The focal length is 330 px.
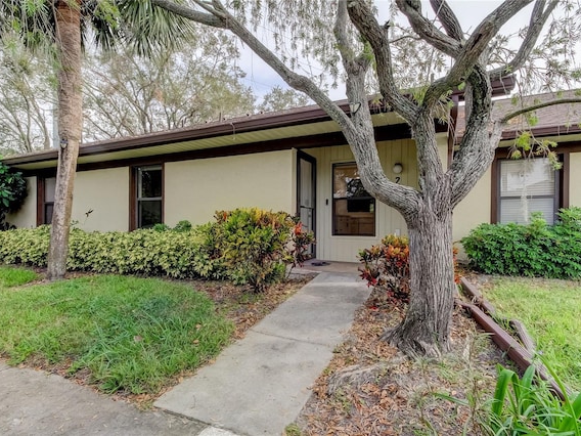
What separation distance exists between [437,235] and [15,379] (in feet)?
12.8

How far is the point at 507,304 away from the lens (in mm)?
4119

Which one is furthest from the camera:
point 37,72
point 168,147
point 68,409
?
point 168,147

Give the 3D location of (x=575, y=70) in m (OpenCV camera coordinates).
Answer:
(2.86, -1.49, 3.37)

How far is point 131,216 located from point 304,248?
5720 millimetres

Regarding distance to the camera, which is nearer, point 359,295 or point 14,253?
point 359,295

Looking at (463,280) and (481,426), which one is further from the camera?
(463,280)

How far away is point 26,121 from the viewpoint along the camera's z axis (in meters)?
18.8

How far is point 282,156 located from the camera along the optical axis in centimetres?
663

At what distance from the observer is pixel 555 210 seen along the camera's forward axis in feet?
20.4

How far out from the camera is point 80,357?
3.03 m

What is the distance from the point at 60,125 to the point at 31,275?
9.90 ft

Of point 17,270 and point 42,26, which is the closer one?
point 42,26

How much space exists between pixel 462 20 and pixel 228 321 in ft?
13.6

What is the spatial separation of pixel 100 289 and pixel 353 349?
13.6ft

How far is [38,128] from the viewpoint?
19361 millimetres

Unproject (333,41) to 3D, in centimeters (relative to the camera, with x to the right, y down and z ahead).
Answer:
(60, -245, 456)

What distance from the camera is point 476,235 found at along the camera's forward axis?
585 cm

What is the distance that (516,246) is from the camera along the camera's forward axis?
18.2 ft

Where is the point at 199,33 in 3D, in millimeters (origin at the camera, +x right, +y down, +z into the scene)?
(-1932, -3925, 6901)

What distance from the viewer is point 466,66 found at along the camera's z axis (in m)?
2.55

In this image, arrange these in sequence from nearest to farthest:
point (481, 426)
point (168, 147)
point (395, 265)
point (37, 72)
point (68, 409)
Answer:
point (481, 426) < point (68, 409) < point (395, 265) < point (37, 72) < point (168, 147)

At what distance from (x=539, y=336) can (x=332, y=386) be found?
2207 millimetres
